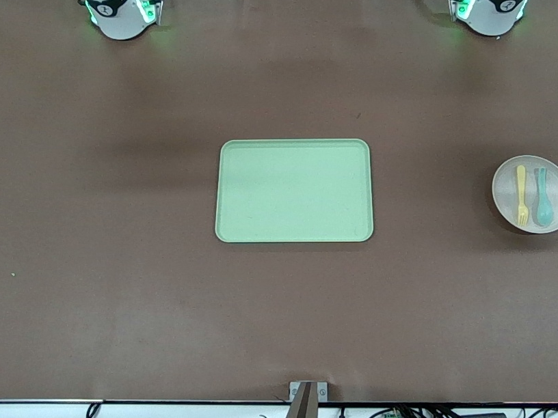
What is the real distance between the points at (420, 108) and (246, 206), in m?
0.53
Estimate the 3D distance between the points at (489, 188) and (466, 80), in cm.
31.8
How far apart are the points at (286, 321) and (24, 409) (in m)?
0.59
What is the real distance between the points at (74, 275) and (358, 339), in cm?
68.2
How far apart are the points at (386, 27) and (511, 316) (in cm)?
83.3
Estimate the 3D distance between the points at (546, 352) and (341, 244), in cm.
50.2
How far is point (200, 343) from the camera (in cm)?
101.2
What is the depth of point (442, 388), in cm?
96.5
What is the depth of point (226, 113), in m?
1.22
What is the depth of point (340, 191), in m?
1.12
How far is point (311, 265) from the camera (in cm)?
106.5
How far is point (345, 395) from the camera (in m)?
0.95
